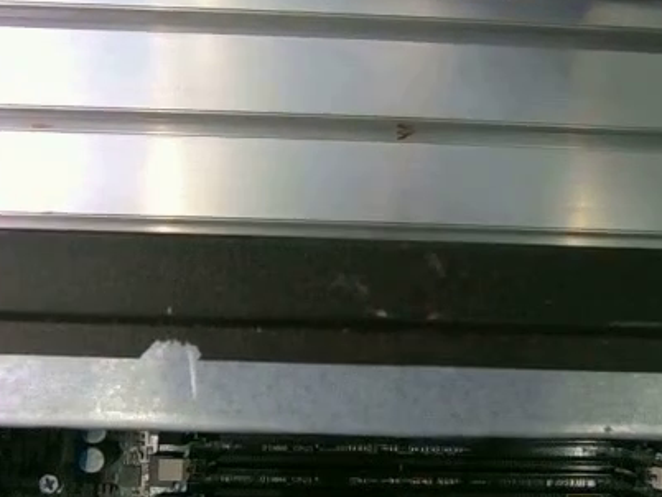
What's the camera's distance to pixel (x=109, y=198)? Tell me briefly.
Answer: From where the picture was taken, pixel (x=109, y=198) is about 246 millimetres away.
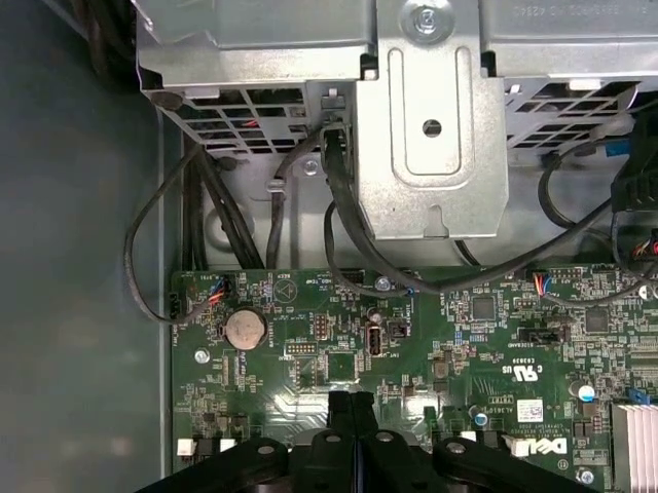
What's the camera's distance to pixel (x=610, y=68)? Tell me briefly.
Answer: From where the picture was taken, pixel (x=610, y=68) is about 134 millimetres away.
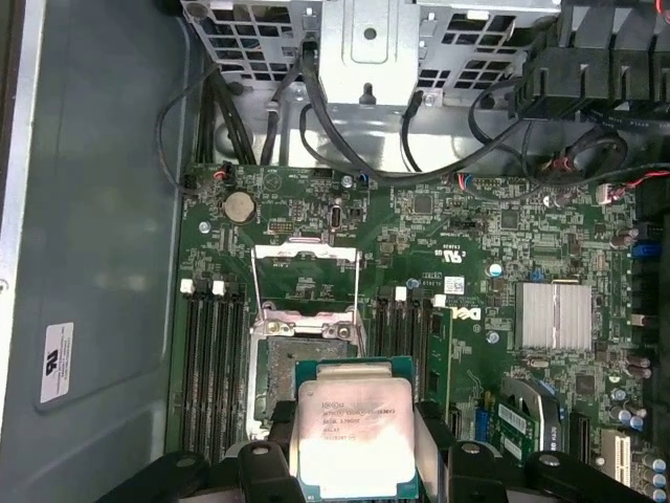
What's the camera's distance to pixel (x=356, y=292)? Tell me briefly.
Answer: From where the picture was taken, pixel (x=356, y=292) is about 272 millimetres away.
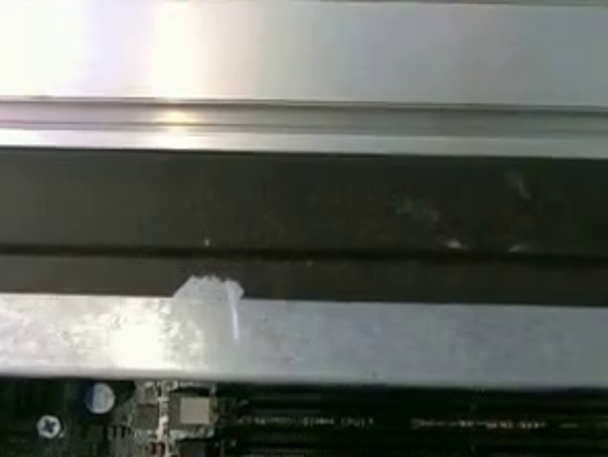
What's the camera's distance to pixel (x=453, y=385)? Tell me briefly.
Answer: From where the picture was taken, pixel (x=453, y=385) is about 65 millimetres away.
